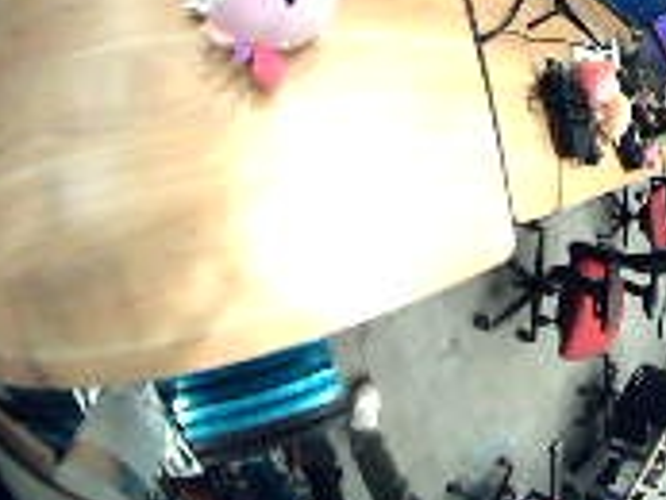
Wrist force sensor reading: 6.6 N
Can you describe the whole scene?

A light wooden table with a bright glare fills much of the view, and a pink rounded object sits at its top edge. To the right, another wooden surface holds a jumble of black and pink items, with red and black chairs below it on a grey floor. Something shiny and teal, along with part of a person's leg and shoe, shows beneath the table's lower edge.

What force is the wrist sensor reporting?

6.6 N

Not the pixel distance, the real one: how far is point column 602, row 105 from point column 575, row 101?

168 millimetres

What's the distance from my viewpoint to the light wooden table at column 182, row 178?

263 millimetres

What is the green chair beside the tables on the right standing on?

The chair is red, on a grey floor.

How far from point column 375, row 98 is the light wooden table at column 182, row 178?

218 millimetres

Of point column 571, row 240 and point column 375, row 98, which one is farther from the camera?

point column 571, row 240

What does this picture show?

A wooden table with a pink object at its top edge is seen from above, with chairs and a cluttered second table around it.

